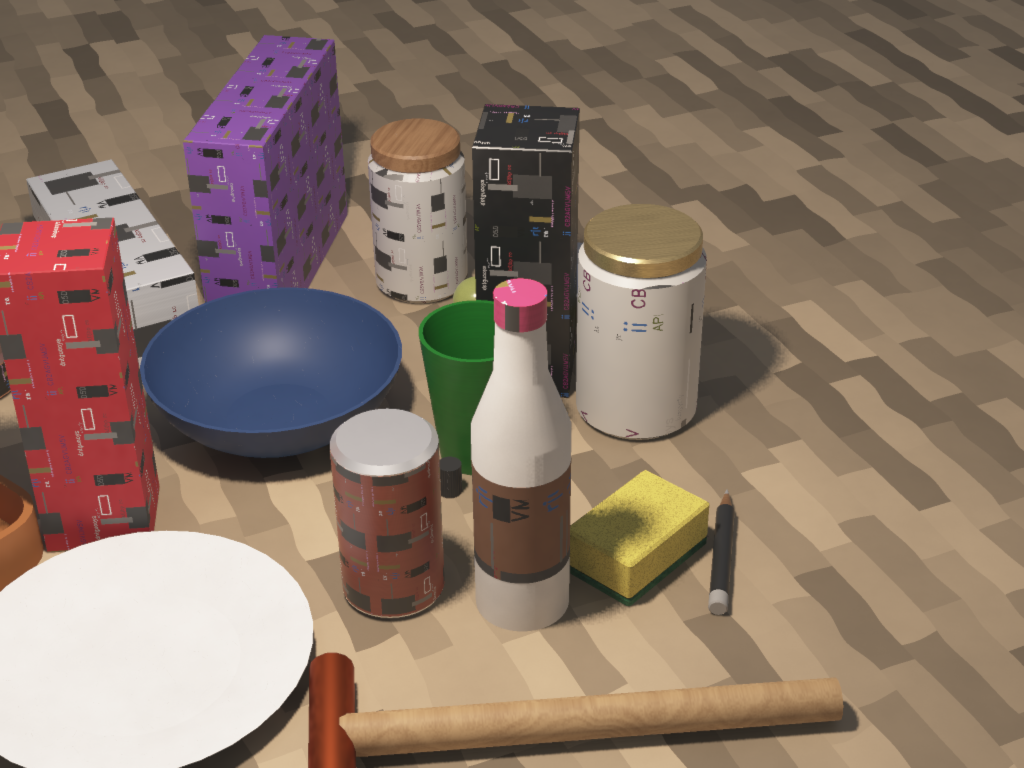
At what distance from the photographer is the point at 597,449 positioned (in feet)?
3.848

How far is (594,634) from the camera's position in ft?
3.333

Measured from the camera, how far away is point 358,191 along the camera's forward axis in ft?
4.920

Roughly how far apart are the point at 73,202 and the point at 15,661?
0.478m

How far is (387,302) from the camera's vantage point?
4.397 feet

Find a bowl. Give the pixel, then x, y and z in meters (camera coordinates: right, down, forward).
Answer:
[271,369], at (-0.185, -0.011, 1.247)

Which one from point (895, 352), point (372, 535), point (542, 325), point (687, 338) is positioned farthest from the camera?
point (895, 352)

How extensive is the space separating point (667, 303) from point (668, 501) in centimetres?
14.0

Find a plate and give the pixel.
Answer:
(146, 651)

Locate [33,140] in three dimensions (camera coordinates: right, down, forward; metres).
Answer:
(-0.469, -0.239, 1.592)

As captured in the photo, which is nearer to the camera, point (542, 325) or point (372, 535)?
point (542, 325)

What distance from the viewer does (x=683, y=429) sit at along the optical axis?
119.2 cm

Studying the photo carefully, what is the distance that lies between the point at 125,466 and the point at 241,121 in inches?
12.55

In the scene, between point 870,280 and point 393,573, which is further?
point 870,280

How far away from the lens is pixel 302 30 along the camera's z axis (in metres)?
1.812

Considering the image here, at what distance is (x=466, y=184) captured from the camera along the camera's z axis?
1.509 meters

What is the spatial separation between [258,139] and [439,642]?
424 millimetres

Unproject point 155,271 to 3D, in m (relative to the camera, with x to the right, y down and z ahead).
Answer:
(-0.274, -0.086, 1.246)

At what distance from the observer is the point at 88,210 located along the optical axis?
132.7 centimetres
